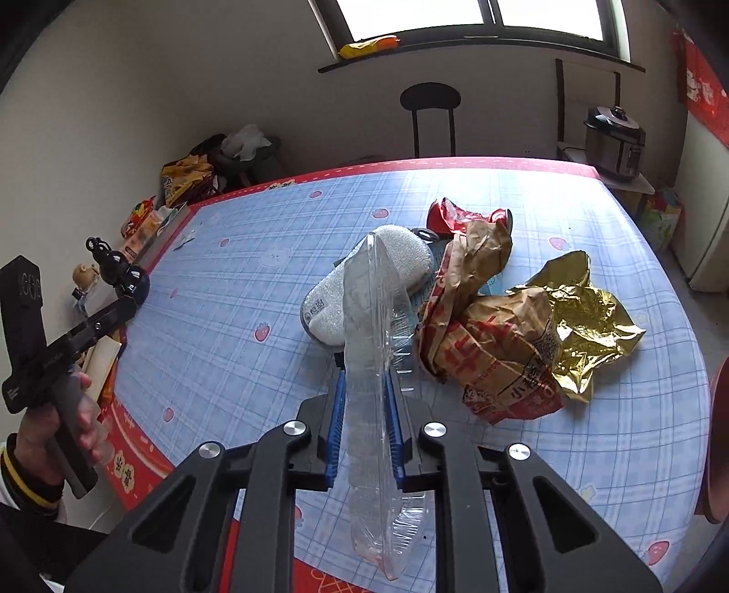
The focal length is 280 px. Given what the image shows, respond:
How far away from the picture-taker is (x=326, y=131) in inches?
46.01

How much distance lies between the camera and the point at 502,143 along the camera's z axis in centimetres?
105.1

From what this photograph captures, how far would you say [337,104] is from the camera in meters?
1.042

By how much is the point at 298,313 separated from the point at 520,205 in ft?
1.148

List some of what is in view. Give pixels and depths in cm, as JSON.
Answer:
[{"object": "table", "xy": [237, 338], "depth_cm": 36.8}]

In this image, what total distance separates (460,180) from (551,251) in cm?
20.6

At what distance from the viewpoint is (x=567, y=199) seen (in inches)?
12.68

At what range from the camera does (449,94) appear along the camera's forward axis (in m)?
0.771

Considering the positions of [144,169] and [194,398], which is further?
[144,169]

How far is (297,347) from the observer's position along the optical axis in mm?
326

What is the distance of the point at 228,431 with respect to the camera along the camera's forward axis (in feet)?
0.932

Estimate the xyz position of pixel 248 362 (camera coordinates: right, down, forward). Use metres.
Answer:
(-0.147, 0.076, 0.336)

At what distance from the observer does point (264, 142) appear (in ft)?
3.481

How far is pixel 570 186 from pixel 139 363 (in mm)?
851

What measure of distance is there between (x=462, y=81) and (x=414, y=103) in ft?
0.904

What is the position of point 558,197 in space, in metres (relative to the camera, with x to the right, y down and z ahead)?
(0.300, -0.163, 0.331)

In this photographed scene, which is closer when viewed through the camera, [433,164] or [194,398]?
[194,398]

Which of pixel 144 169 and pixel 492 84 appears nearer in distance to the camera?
pixel 492 84
